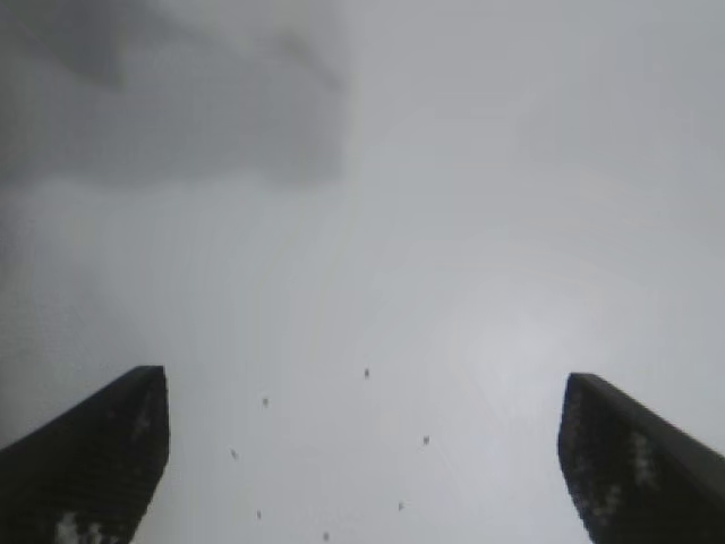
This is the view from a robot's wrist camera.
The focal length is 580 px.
**Camera distance of the spot at pixel (634, 104)? Measure in centimeters.**
I'd say 26.0 centimetres.

**Work out how far the spot at pixel (346, 93) is from the camera's viewpoint. Measure in centimeters.**
About 25.6 centimetres from the camera.

**What distance is the spot at pixel (369, 113) from the camera at? Measure in centimeters.**
The spot at pixel (369, 113) sits about 25.8 centimetres away.

**how far is it the spot at pixel (487, 390) to the spot at pixel (654, 308)
Measure in centimeters.**
Straight line: 8.6 centimetres.

**If you stretched a string from the spot at pixel (369, 113) straight to the spot at pixel (346, 93), how long would it be? Measure in centimeters.**
1.4 centimetres

**Depth to the spot at pixel (654, 308), please. Measure in centimeters.**
27.3 centimetres.

